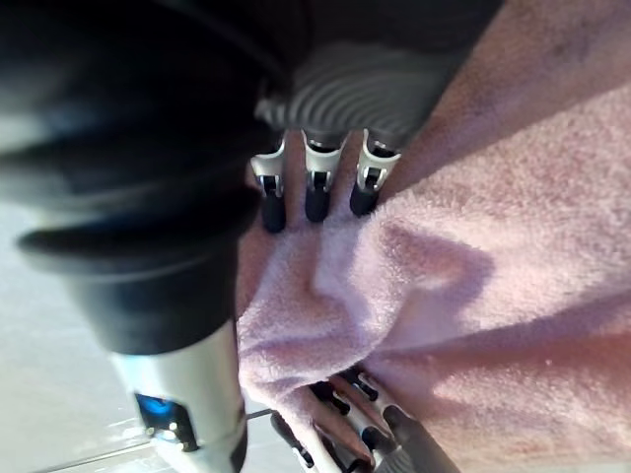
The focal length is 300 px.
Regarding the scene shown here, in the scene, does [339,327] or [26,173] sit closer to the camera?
[26,173]

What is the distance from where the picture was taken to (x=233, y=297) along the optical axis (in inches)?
3.06

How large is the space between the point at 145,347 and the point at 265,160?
83 millimetres

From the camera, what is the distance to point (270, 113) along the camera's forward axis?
0.057 meters

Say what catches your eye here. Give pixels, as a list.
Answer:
- bunched towel [492, 245]

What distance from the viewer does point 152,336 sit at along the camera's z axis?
0.202 feet

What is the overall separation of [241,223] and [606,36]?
0.168 m

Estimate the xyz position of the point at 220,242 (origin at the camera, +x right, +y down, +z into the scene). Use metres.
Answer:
(-0.018, -0.001, 0.061)

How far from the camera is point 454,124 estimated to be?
12.7cm

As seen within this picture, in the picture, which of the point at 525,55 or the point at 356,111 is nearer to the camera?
the point at 356,111

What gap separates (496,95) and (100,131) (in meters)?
0.147

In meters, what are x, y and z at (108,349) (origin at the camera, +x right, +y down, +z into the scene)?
(-0.044, 0.023, 0.065)

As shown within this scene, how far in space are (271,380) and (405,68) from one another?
0.171 metres

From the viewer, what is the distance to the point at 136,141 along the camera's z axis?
0.147 ft

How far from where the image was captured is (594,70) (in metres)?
0.121

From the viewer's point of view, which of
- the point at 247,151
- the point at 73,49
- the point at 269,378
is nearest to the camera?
the point at 73,49

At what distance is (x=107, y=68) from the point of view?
1.33 inches

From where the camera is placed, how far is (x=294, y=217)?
152mm
